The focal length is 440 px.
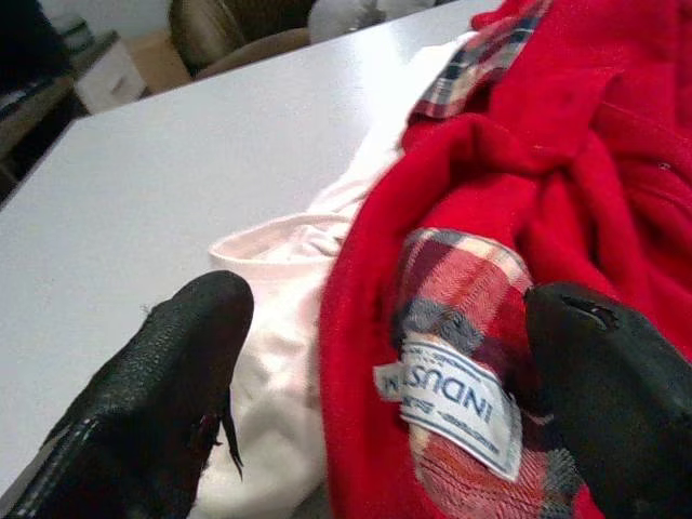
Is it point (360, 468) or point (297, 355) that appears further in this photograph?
point (297, 355)

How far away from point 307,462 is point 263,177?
0.894ft

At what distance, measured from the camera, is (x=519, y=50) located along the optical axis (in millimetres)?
238

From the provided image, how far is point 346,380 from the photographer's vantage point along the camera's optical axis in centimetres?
12.1

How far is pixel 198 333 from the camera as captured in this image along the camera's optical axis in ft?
0.240

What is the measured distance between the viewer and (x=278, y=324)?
0.171 m

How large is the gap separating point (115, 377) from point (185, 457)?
0.71 inches

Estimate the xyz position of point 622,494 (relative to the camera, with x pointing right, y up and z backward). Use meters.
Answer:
(0.042, -0.036, -0.067)

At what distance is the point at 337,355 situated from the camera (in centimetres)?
12.5

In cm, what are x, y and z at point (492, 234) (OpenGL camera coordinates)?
(4.6, 0.8, -14.3)

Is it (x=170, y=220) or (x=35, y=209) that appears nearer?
(x=170, y=220)

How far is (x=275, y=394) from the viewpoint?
0.150 m

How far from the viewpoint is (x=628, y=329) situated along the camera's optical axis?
0.070 m

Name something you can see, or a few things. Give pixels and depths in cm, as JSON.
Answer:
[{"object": "white cloth", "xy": [291, 323], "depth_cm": 16.9}]

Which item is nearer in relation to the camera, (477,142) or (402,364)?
(402,364)

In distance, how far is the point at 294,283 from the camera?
0.190 m

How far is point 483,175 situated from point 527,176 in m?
0.018
